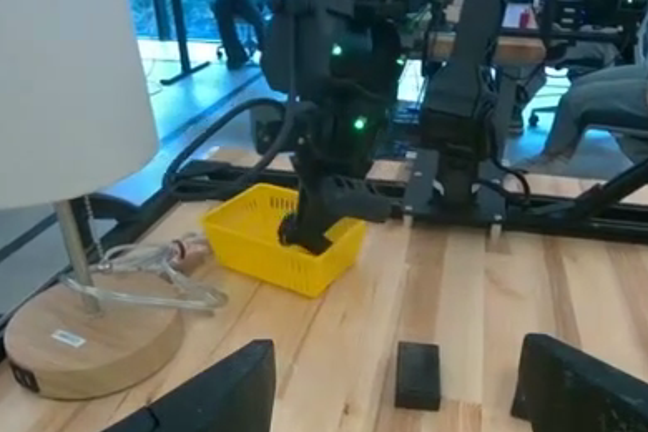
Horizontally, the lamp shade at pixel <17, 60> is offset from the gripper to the left.
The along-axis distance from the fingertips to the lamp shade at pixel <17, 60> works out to 224 millimetres.
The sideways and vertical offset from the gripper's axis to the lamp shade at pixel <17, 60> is 202 millimetres left and 61 millimetres up.
